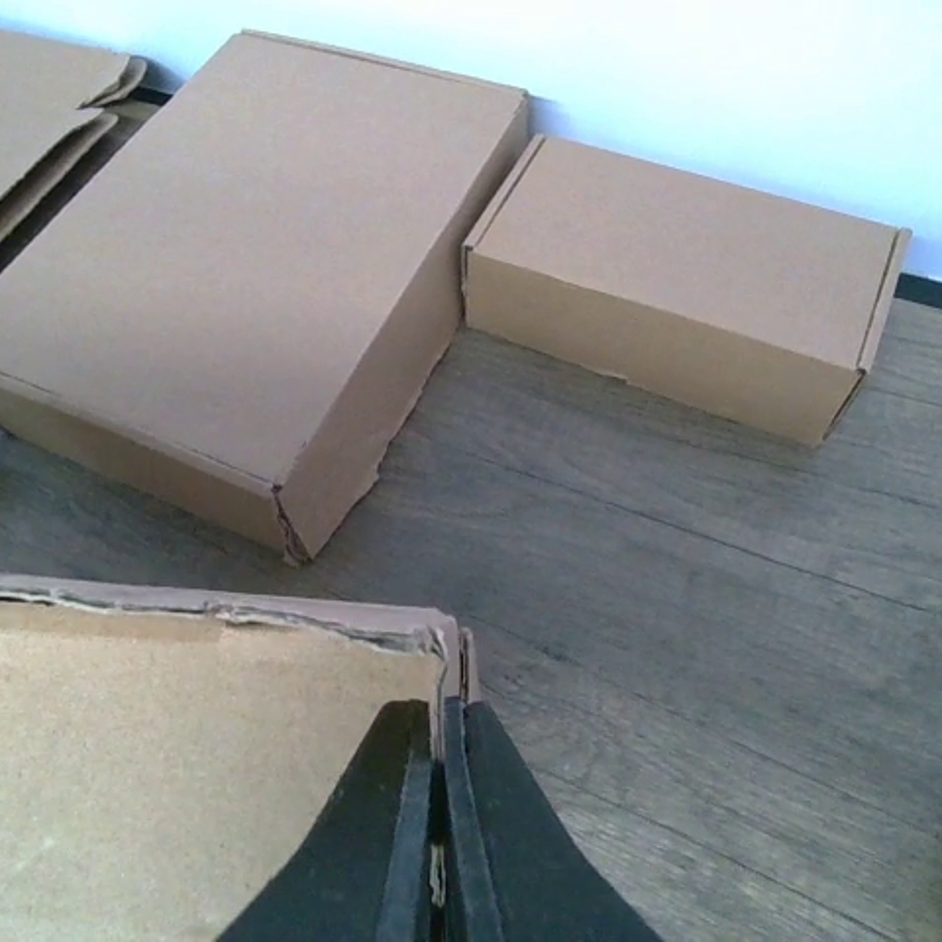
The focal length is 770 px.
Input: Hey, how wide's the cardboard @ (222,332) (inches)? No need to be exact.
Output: 8 inches
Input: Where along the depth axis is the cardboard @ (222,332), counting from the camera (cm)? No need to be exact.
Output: 33 centimetres
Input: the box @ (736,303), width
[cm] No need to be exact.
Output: 11 centimetres
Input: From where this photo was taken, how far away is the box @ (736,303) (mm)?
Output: 331 millimetres
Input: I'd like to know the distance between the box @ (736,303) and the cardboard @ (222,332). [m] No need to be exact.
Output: 0.22 metres
